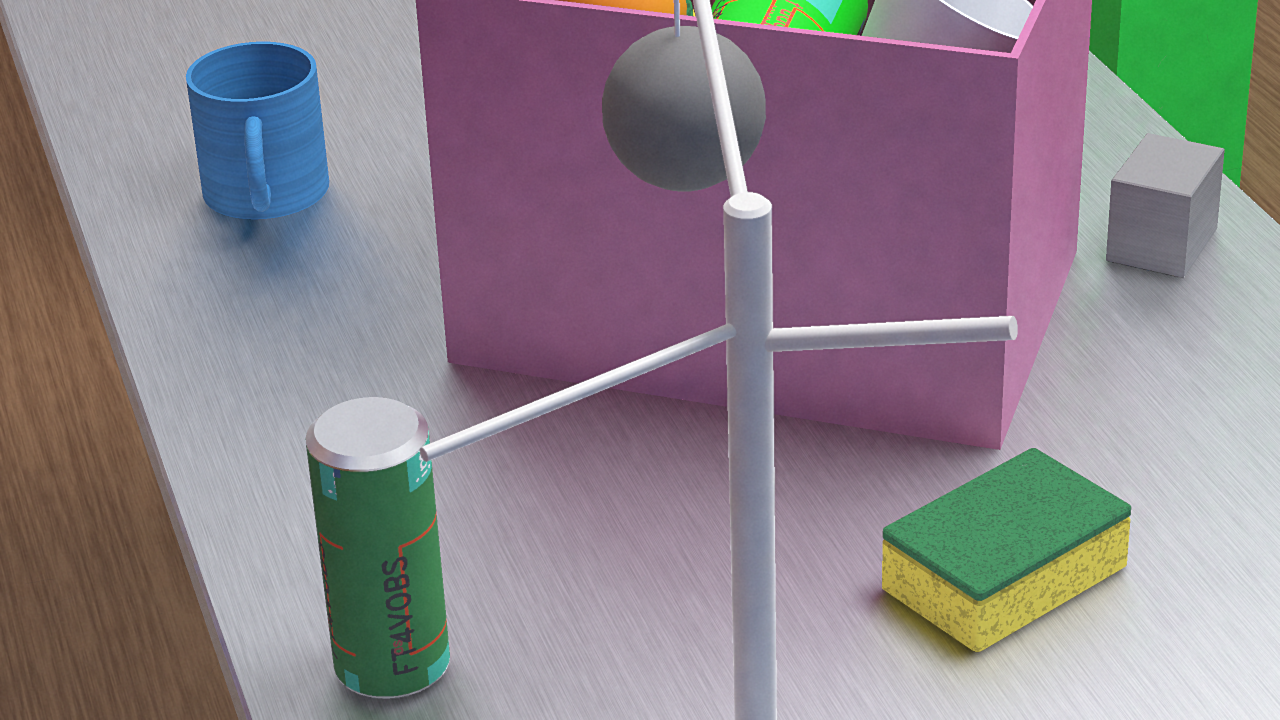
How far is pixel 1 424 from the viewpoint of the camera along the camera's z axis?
2571 mm

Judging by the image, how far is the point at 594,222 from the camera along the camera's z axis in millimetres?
1380

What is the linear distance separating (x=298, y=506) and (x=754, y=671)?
39.1 centimetres

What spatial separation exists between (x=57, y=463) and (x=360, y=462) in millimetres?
1421

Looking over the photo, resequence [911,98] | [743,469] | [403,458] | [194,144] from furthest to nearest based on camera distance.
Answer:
[194,144], [911,98], [403,458], [743,469]

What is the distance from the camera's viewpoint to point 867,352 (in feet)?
4.49

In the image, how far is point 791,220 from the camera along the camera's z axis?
4.401 ft

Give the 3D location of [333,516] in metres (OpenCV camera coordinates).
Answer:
(-0.132, 0.067, 1.175)

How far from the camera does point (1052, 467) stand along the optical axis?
4.261 feet

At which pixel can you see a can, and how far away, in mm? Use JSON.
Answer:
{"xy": [379, 547], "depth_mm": 1178}

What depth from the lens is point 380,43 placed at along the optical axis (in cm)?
178.1

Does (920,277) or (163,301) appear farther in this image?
(163,301)

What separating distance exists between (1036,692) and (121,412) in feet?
4.99

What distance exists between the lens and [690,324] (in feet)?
4.58

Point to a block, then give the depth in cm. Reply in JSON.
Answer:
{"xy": [1164, 205], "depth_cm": 148.6}

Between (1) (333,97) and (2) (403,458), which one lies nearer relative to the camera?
(2) (403,458)

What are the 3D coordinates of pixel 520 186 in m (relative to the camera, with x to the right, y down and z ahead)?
(-0.061, -0.088, 1.383)

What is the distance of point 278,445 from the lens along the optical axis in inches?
55.15

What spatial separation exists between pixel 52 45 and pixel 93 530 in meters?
0.73
